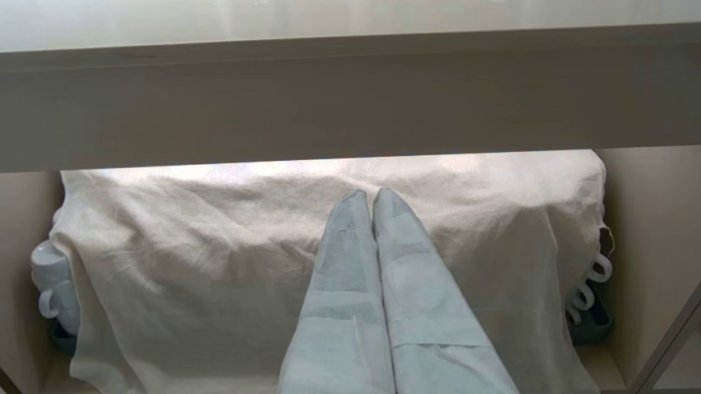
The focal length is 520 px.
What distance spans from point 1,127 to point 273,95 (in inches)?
8.57

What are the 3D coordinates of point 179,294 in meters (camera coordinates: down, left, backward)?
(0.130, 0.228, -0.684)

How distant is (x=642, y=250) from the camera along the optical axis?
26.10 inches

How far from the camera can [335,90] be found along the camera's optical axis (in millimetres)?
394

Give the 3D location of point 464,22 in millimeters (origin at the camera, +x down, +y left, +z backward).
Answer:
(-120, -79, -379)

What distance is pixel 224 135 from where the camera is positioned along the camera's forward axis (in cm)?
41.7

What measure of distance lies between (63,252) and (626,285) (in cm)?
73.7

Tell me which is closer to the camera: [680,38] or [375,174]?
[680,38]

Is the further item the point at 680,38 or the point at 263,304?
the point at 263,304

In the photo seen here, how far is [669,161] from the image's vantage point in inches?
24.14

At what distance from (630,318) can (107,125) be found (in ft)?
2.18

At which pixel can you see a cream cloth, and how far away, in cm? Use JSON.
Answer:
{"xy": [196, 279], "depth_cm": 67.8}

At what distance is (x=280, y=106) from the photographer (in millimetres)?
402

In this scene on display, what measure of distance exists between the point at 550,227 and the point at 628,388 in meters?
0.26

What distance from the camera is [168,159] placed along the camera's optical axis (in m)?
0.43

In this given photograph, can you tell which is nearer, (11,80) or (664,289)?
(11,80)

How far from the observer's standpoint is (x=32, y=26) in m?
0.40

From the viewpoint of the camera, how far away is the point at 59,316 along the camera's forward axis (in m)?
0.69
